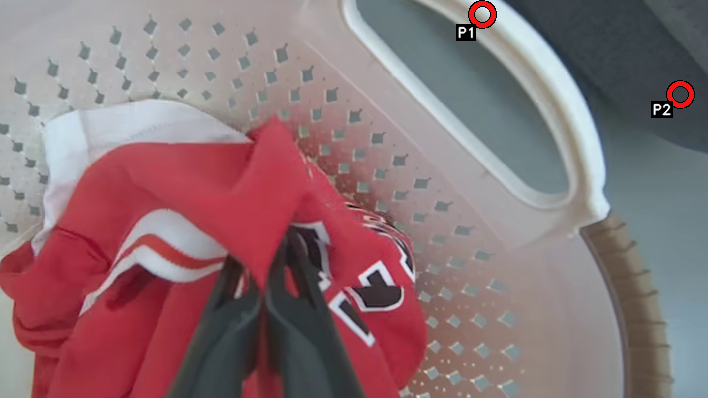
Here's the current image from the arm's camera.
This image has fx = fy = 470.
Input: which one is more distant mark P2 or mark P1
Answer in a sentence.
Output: It's mark P2.
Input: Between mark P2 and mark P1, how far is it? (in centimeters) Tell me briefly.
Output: Around 21.1 centimeters, point to point.
